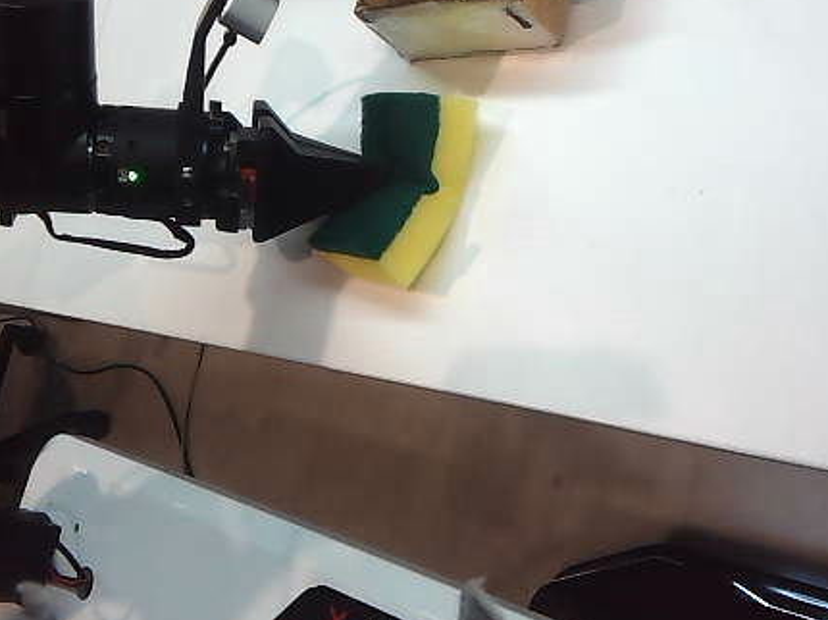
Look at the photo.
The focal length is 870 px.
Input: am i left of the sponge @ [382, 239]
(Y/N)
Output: Y
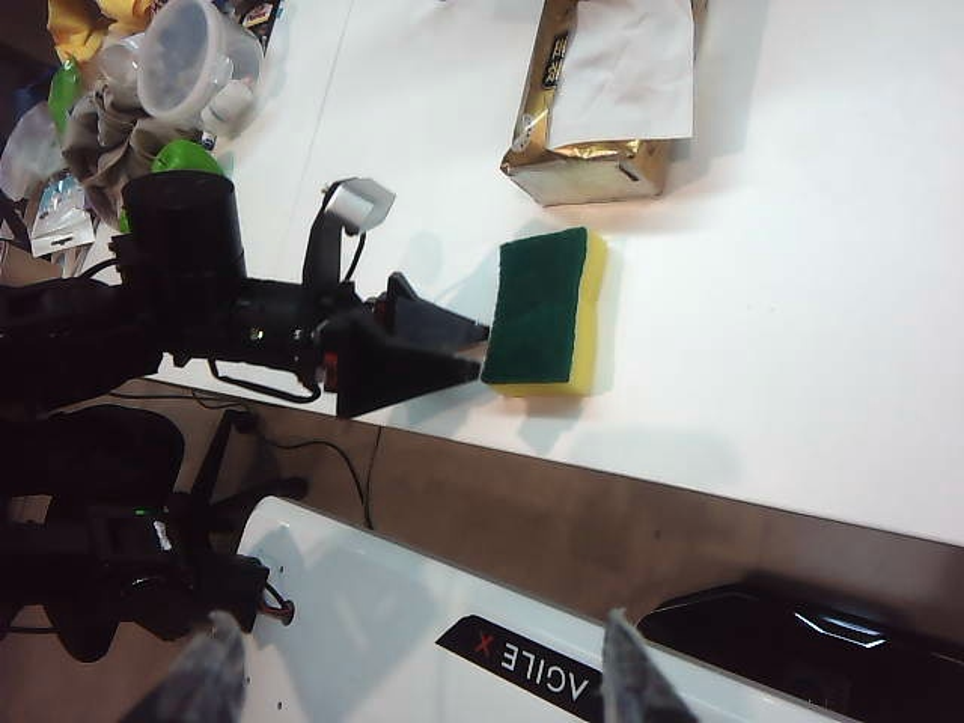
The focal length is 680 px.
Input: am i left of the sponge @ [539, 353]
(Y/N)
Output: Y
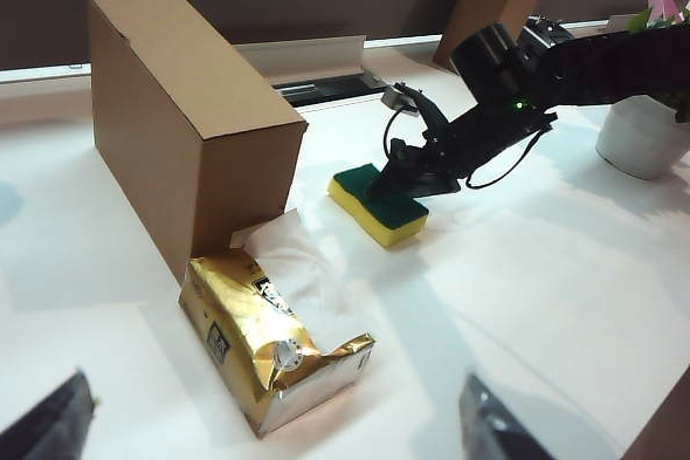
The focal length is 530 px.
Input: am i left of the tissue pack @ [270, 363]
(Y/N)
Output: N
